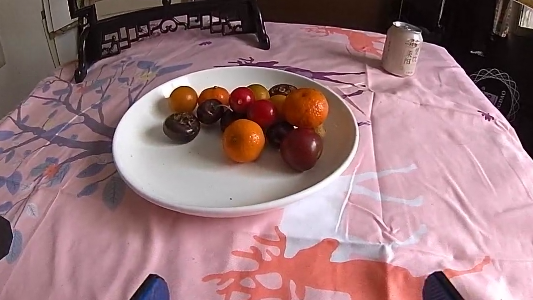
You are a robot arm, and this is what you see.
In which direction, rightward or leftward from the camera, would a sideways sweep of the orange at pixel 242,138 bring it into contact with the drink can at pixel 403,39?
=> Rightward
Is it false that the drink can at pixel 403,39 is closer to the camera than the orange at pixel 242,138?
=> Yes
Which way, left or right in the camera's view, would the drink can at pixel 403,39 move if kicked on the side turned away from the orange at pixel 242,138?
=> Left
